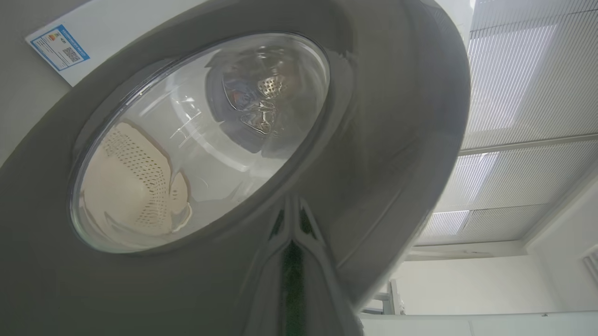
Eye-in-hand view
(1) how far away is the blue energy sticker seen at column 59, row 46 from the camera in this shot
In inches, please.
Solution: Roughly 14.6 in from the viewpoint.
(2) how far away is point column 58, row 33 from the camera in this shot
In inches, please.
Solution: Roughly 14.0 in from the viewpoint.
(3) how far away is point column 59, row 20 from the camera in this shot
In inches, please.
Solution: Roughly 13.4 in from the viewpoint.
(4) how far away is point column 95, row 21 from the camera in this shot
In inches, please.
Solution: Roughly 13.6 in from the viewpoint.
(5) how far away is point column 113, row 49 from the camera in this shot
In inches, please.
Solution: Roughly 15.1 in from the viewpoint.
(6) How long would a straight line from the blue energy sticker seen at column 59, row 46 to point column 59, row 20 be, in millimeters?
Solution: approx 52 mm
